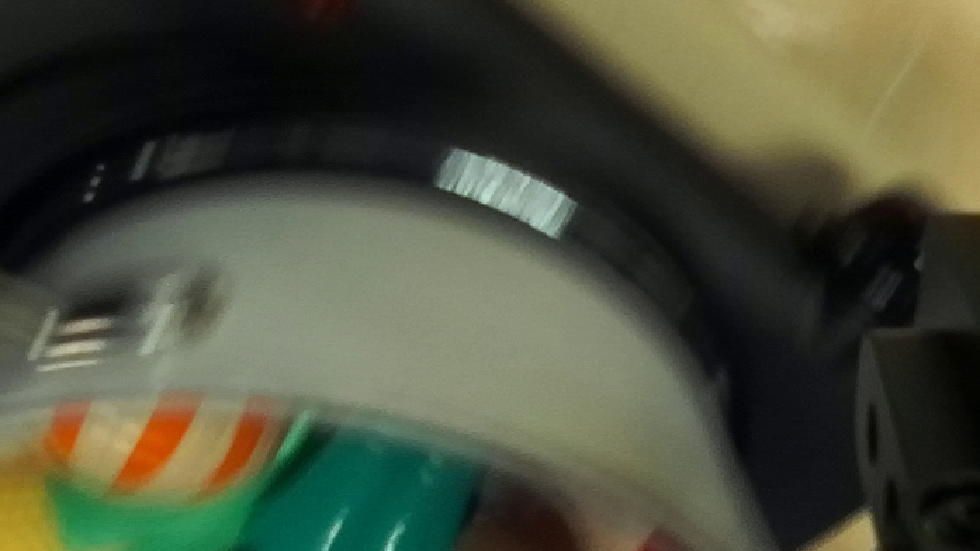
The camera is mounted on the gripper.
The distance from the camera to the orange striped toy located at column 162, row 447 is 26.1 centimeters.
